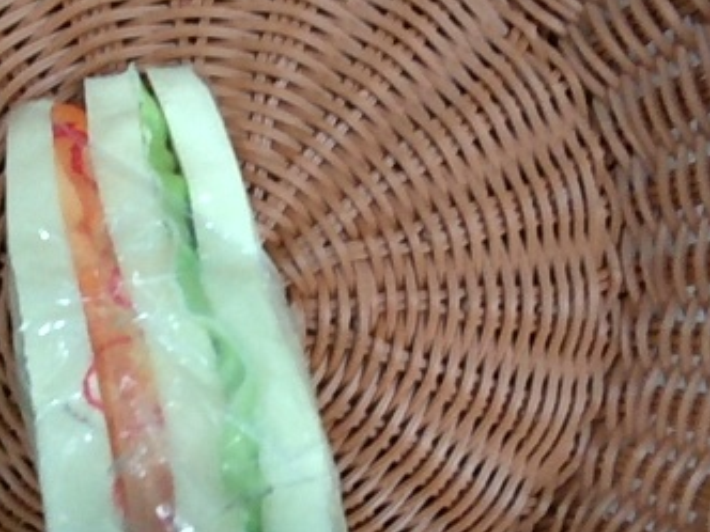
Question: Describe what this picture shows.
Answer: A plastic-wrapped item that looks like a sandwich, with white layers and orange and green fillings, lies on the left side of a brown woven basket.

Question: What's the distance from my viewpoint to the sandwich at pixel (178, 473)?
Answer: approx. 132 millimeters

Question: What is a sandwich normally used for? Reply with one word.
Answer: Eating

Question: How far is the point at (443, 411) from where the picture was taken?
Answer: approx. 224 millimeters

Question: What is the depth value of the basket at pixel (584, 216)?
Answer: approx. 225 millimeters

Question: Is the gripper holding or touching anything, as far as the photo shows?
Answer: No gripper is visible in the photo, so nothing can be seen being held or touched by it.

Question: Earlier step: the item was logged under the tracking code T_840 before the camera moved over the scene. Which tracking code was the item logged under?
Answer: It was T_840.

